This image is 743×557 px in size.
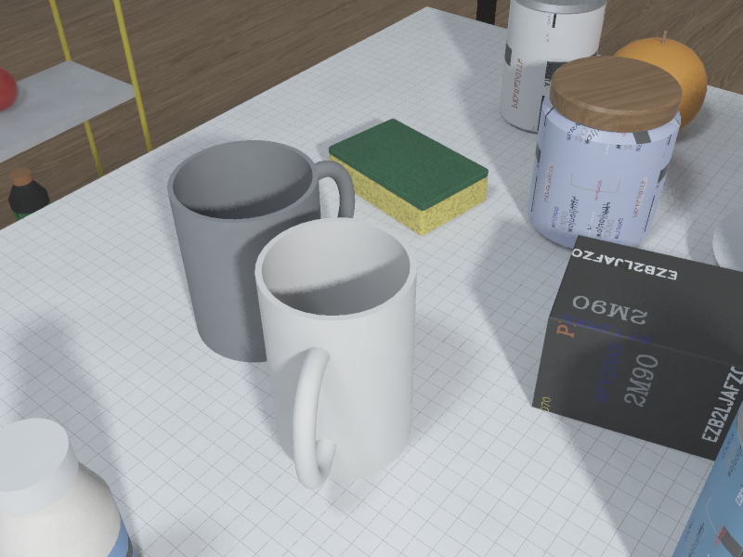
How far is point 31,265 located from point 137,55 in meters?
2.596

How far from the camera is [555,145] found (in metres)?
0.493

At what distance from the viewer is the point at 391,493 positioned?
38.7 centimetres

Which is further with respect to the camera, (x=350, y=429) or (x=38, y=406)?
(x=38, y=406)

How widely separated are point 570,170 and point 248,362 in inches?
9.23

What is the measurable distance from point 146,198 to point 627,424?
1.249 feet

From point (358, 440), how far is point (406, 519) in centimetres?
4.5

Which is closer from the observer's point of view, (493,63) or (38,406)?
(38,406)

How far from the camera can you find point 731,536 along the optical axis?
0.905 feet

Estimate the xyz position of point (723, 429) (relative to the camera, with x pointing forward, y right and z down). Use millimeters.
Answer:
(383, 174, 75)

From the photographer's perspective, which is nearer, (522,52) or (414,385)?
(414,385)

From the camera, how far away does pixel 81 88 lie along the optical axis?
1170 millimetres

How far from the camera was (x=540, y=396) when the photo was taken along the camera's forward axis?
0.420m

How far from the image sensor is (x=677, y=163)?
617 mm

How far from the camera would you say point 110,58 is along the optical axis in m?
2.886

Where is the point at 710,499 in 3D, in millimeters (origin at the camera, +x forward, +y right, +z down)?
(289, 126, 83)

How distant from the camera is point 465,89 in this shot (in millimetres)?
718
